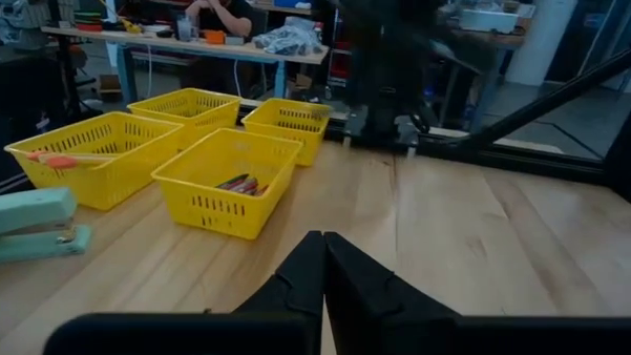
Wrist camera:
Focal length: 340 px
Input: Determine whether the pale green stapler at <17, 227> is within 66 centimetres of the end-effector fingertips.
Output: Yep.
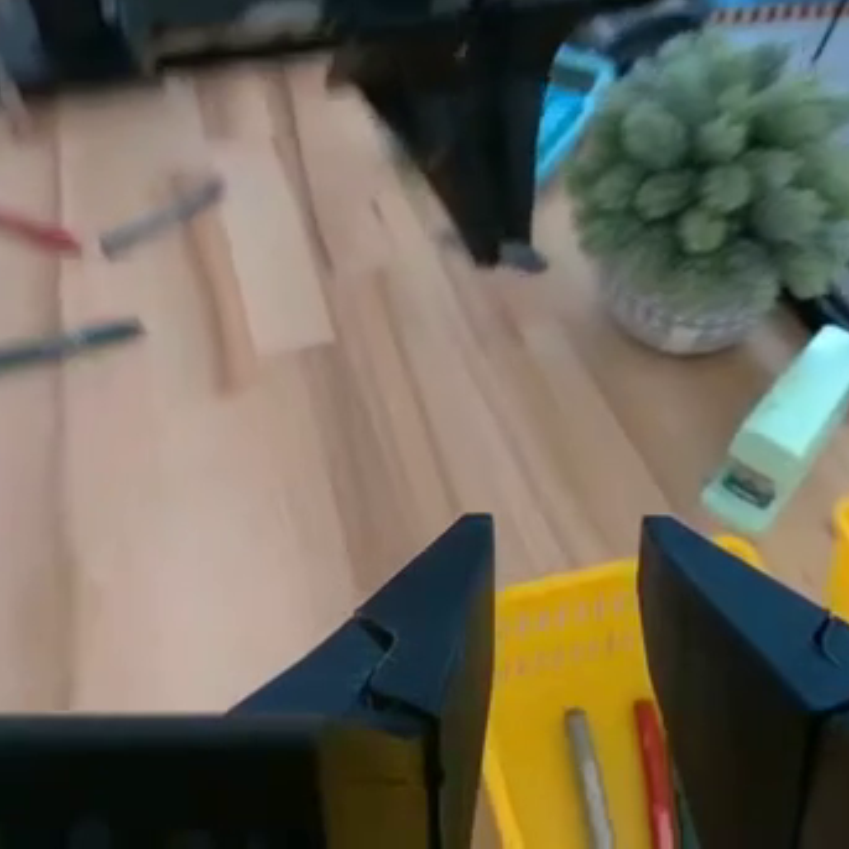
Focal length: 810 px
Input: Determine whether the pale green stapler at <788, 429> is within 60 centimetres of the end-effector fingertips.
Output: Yep.
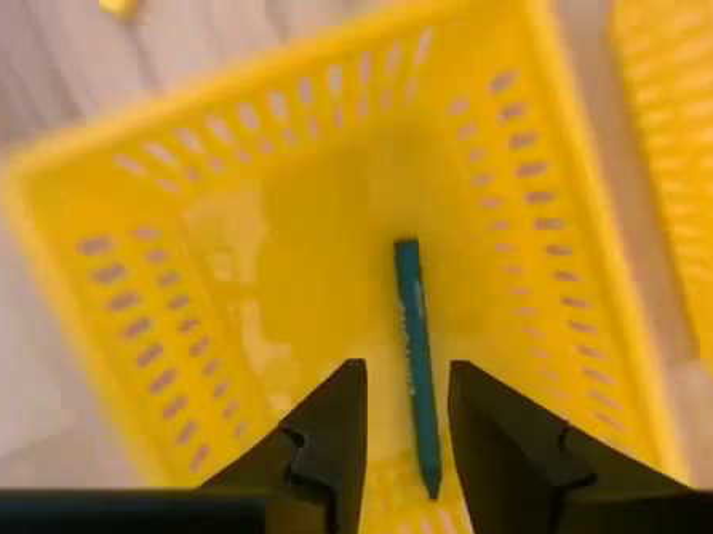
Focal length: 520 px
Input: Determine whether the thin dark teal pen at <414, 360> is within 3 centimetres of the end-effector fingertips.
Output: Nope.
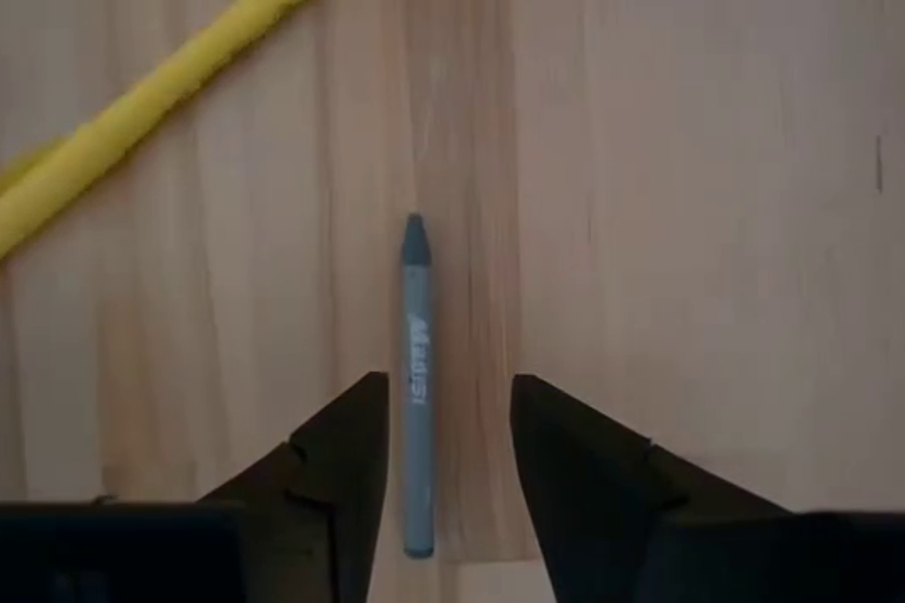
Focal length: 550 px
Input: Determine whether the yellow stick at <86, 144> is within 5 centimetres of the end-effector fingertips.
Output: Nope.
